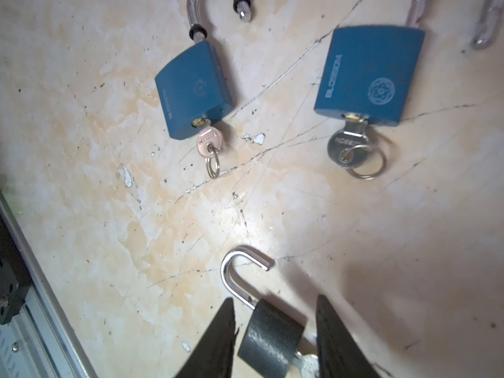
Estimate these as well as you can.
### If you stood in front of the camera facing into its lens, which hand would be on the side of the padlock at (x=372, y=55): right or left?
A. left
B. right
A. left

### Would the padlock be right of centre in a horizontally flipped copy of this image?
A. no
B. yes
A. no

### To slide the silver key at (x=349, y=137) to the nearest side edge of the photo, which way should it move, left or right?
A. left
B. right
B. right

